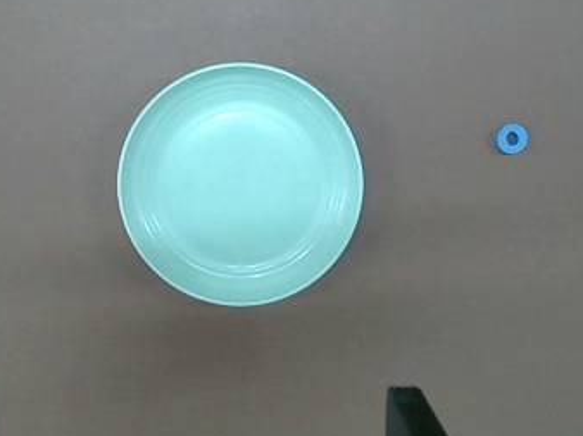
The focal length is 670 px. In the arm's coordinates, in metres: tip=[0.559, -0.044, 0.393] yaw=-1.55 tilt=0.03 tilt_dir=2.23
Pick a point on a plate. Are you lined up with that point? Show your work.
Plate: at (240, 162)
Going straight down, the gripper lands at: (233, 172)
Error right in the picture ≈ 0.005 m
Error up in the picture ≈ 0.008 m
Picture right, in the arm's axes = (cos(yaw), sin(yaw)) = (cos(-1.55), sin(-1.55)) = (0.021, -1.000)
Picture up, in the arm's axes = (-sin(yaw), cos(yaw)) = (1.000, 0.021)
Move = error right × picture right + error up × picture up = 0.005 × (0.021, -1.000) + 0.008 × (1.000, 0.021) = (0.008, -0.005) m
Target = tip + move = (0.559, -0.044) + (0.008, -0.005) = (0.567, -0.049) m
Length of the move = √(0.008² + (-0.005)²) = 0.009 m
Lined up (within 0.02 m)? 0.009 < 0.02, so yes
